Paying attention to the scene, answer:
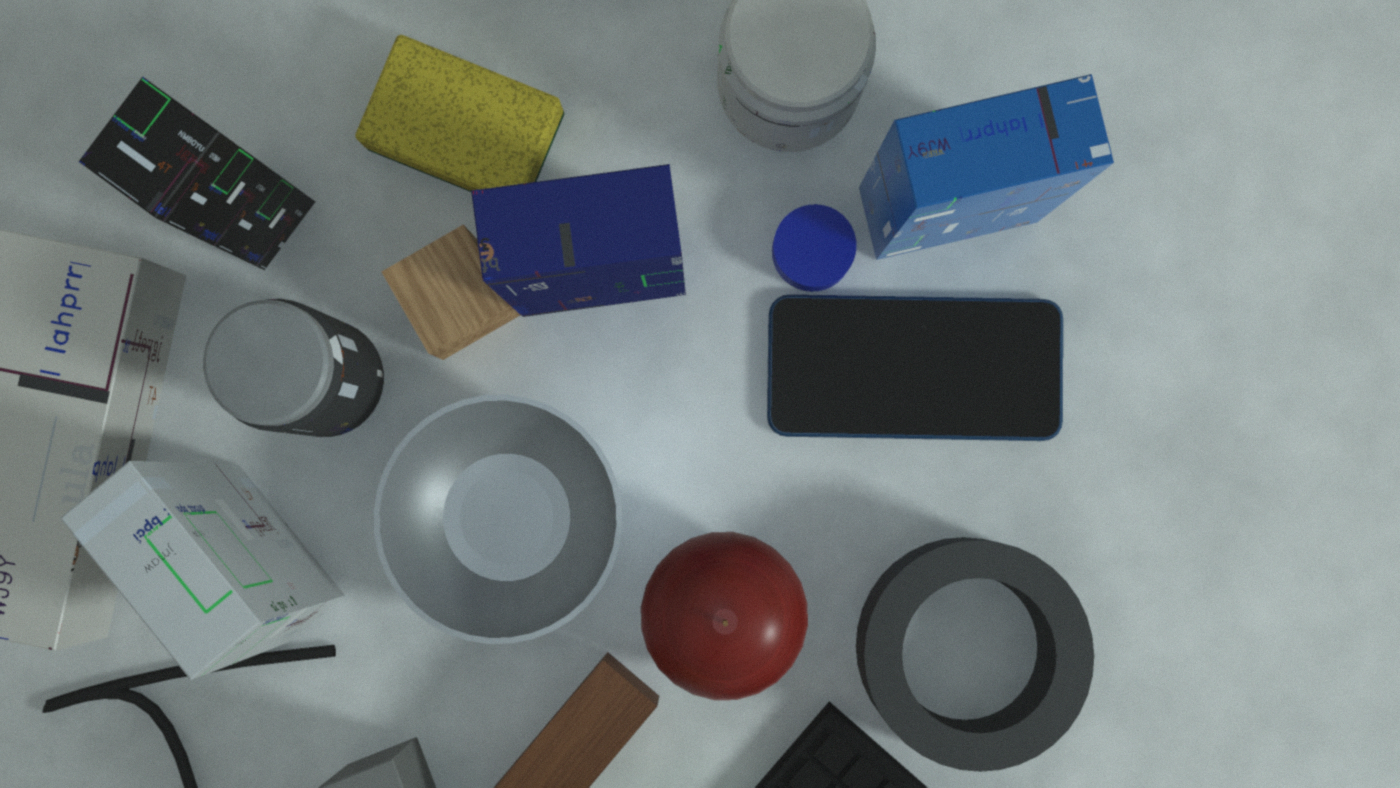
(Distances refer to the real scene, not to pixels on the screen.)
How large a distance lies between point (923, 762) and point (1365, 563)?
0.253 meters

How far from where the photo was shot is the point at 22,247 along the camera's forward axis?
31.91 inches

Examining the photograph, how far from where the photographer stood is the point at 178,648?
0.704 m

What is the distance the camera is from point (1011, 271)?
88.1cm

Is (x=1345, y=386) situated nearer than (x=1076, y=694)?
No

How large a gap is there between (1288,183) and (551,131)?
389mm

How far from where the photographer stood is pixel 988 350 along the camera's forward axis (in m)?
0.870

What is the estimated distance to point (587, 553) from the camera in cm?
85.8

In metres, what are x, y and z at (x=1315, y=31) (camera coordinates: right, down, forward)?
(0.327, -0.193, 0.887)

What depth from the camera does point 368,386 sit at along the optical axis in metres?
0.835

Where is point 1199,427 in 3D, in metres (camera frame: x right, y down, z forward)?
(0.262, 0.018, 0.876)

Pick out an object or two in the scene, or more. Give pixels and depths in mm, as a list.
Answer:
- bowl (498, 519): 870 mm
- box (581, 241): 719 mm

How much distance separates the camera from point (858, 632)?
2.827 feet

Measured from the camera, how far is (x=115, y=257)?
31.89 inches

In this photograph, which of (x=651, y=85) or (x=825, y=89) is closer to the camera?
(x=825, y=89)

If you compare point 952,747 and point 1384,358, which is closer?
point 952,747

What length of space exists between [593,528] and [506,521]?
1.88 inches

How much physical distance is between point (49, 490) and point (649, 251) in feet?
1.058
